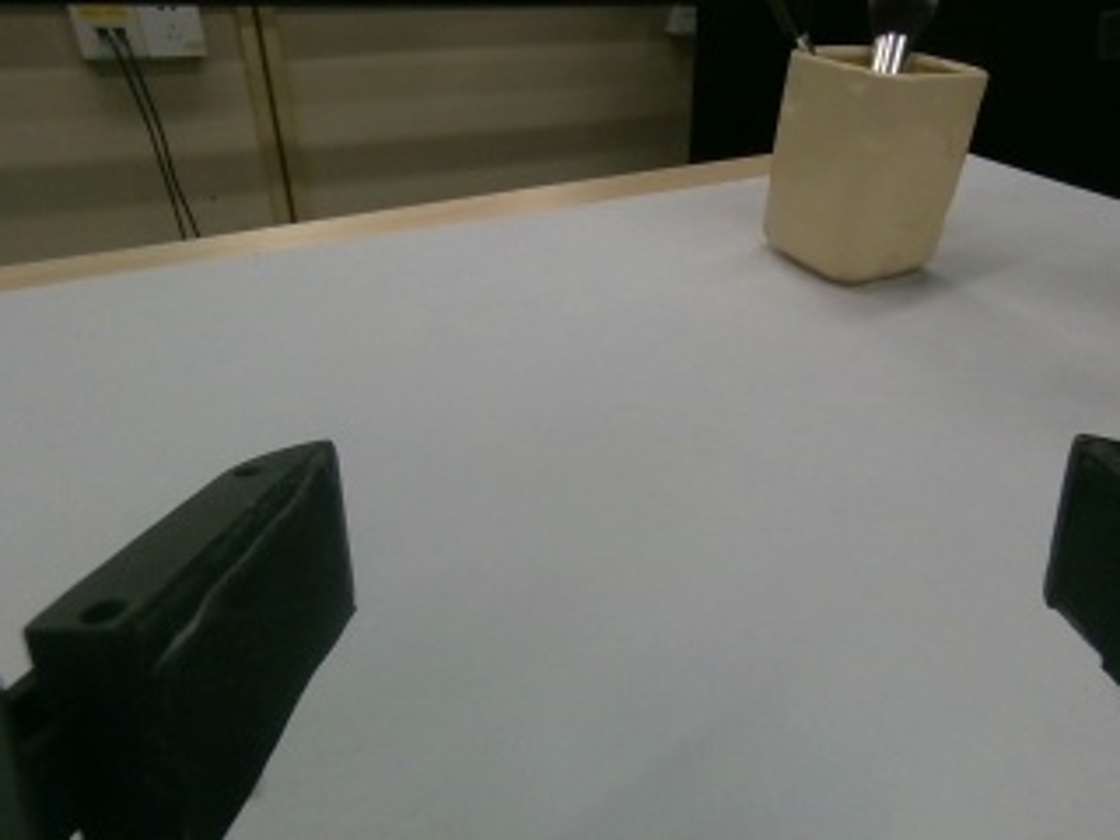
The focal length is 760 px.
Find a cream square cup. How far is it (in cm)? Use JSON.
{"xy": [873, 127], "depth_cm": 36.8}
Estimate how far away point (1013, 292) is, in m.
0.427
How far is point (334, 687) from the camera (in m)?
0.190
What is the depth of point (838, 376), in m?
0.335
